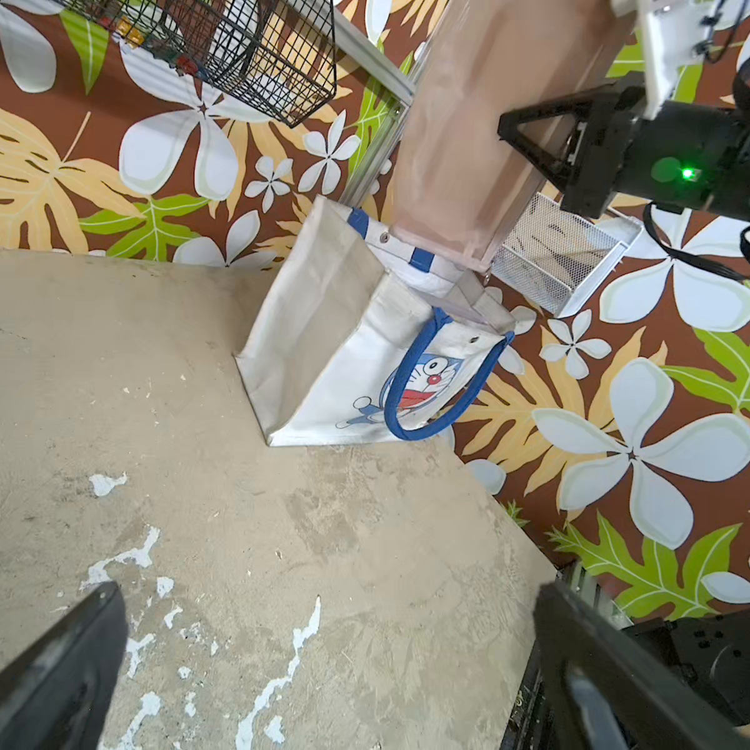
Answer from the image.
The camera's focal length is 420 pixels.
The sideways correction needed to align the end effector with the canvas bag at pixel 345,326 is 0.014 metres to the right.
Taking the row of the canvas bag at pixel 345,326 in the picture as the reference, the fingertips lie below it.
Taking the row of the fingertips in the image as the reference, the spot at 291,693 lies below it.
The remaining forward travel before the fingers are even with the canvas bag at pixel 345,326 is 0.352 metres.
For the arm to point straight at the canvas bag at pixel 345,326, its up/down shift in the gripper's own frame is 0.073 metres down.
